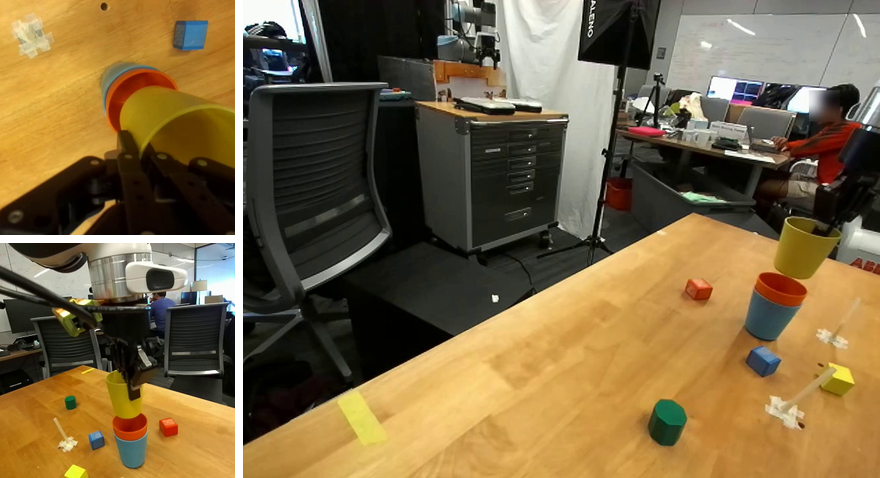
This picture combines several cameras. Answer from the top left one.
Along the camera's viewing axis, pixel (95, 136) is 374 mm out.
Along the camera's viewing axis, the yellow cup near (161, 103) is 163 mm out.
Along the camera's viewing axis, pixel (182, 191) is 97 mm out.
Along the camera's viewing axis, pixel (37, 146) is 360 mm out.
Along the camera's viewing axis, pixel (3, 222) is 77 mm out.
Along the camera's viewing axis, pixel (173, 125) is 229 mm out.
